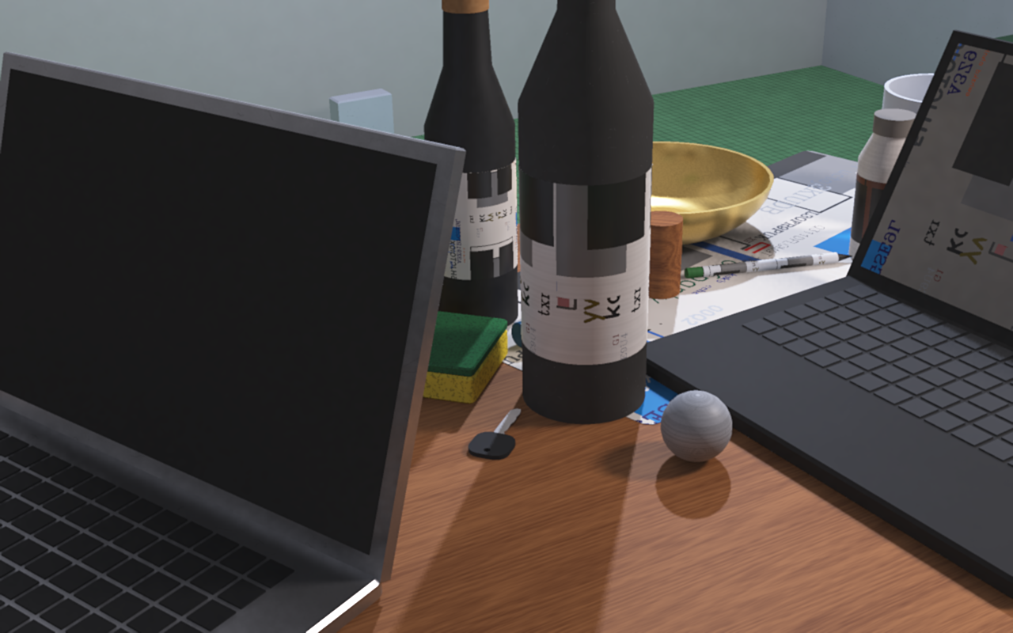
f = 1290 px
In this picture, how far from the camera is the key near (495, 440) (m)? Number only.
0.749
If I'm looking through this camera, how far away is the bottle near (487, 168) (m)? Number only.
0.833
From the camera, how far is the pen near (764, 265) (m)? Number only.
0.962
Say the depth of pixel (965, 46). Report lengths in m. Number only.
0.887
